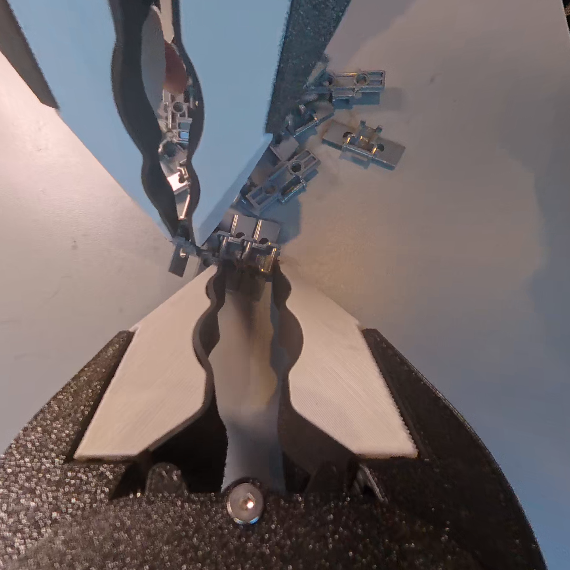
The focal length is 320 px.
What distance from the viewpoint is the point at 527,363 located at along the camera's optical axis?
144 millimetres

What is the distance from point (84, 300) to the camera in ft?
0.51

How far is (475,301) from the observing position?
15.0 centimetres

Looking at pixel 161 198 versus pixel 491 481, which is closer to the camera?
pixel 491 481

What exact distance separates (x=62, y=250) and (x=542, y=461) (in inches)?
9.47

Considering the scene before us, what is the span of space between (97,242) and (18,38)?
0.10 m

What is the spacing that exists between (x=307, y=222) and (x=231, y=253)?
0.132ft

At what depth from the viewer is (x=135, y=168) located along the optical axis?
10.3 cm

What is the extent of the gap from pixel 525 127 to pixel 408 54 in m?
0.07

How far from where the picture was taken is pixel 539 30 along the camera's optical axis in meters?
0.17

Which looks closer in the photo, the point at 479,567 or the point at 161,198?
the point at 479,567

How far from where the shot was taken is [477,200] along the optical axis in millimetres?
159

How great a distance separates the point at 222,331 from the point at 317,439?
0.09 metres

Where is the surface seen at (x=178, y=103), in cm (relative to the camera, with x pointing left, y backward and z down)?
(5.8, -16.8, -9.5)

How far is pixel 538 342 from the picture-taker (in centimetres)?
14.6

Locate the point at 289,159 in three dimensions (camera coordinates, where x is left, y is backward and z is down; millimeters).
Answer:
(0, -162, -62)

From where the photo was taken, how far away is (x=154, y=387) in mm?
73

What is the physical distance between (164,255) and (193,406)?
0.11 meters

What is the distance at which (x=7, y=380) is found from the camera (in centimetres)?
14.7

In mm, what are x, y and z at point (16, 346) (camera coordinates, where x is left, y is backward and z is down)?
(140, -150, 32)

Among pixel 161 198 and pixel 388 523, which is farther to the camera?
pixel 161 198
